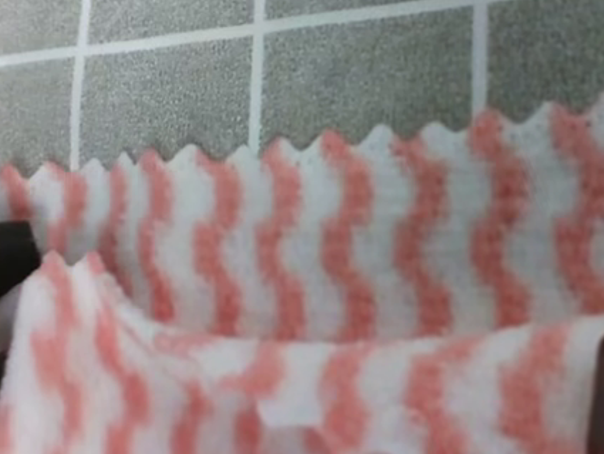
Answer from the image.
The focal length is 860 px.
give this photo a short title folded striped cloth on a grid
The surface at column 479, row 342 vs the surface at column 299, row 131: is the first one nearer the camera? yep
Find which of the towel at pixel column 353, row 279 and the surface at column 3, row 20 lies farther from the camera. the surface at column 3, row 20
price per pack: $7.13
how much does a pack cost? a pack costs $7.13.
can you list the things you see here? striped cloth, grey surface with white grid lines, dark gripper tips
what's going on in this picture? a soft cloth with wavy stripes and a zigzag edge is folded over near dark gripper tips, on a grey surface with white grid lines.
